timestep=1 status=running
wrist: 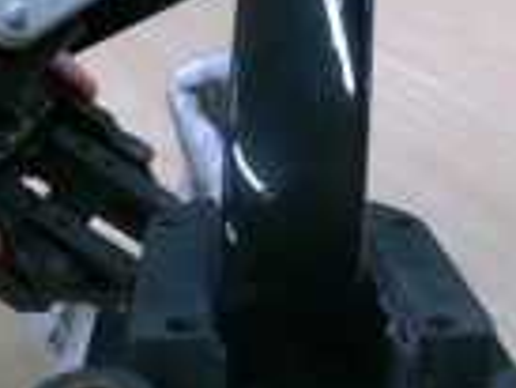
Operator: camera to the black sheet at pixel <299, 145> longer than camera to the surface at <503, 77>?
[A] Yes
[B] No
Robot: B
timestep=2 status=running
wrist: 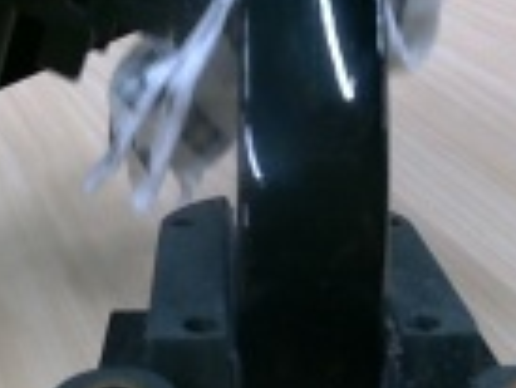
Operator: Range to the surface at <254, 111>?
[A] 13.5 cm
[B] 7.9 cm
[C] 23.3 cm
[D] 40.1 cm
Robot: B
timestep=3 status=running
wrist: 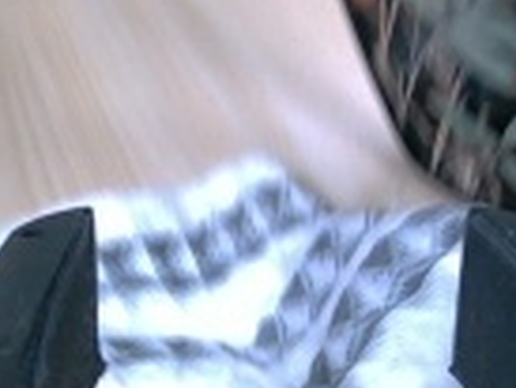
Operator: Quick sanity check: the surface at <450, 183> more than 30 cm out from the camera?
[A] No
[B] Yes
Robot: A
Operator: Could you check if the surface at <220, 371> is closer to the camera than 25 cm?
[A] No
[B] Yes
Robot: B
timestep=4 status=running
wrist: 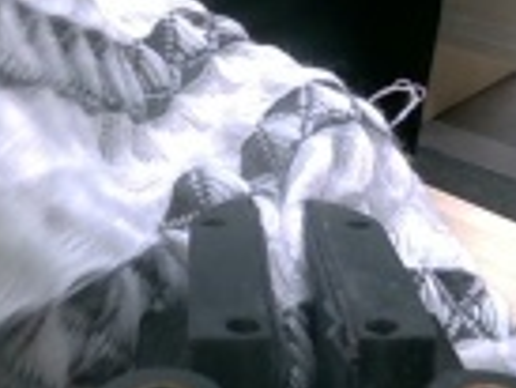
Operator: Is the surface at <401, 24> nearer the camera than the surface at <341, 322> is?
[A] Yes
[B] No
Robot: B
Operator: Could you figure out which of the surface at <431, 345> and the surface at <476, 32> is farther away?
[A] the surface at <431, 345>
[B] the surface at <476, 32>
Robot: B
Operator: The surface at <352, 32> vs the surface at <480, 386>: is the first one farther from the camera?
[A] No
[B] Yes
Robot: B
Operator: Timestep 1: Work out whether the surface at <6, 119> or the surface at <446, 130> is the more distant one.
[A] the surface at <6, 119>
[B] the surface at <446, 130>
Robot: B
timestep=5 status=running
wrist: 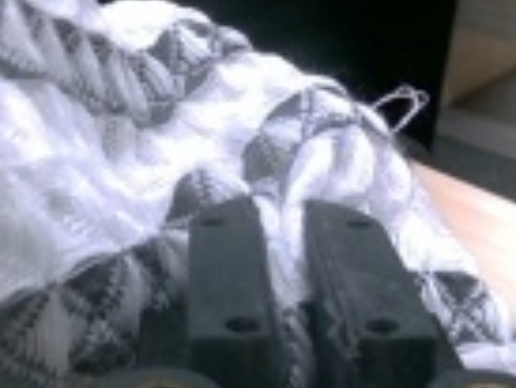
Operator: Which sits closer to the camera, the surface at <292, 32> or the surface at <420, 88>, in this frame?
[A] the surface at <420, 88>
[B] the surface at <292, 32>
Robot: B
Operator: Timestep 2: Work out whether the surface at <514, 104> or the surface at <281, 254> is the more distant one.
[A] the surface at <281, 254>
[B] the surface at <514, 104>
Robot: B
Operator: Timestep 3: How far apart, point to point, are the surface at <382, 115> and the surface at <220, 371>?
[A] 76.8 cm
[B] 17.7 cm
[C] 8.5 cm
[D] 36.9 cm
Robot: C
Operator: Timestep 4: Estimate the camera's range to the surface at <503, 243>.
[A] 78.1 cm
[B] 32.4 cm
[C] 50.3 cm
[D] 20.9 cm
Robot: C
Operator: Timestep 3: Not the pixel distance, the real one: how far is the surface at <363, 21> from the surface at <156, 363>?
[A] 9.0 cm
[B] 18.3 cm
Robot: A
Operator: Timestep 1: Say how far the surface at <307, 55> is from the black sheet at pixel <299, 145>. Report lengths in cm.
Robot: 0.9 cm.
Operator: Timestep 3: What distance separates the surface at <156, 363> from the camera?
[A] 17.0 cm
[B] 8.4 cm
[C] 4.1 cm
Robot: A
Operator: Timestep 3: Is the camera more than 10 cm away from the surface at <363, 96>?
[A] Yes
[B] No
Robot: A
